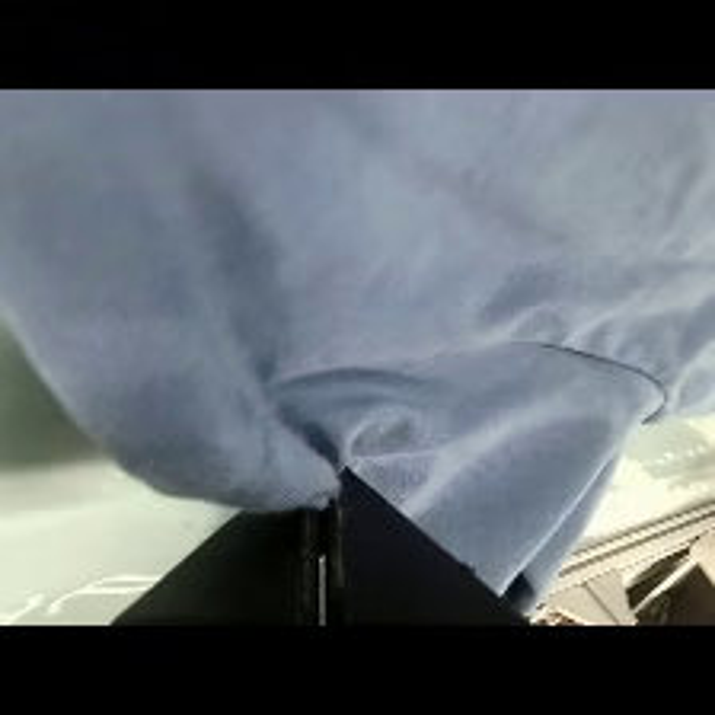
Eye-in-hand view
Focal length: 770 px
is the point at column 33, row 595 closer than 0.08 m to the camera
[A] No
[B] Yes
[A] No
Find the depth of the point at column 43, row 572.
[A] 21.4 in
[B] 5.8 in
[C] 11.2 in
[B] 5.8 in
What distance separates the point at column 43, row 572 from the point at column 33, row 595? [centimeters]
0.8 cm
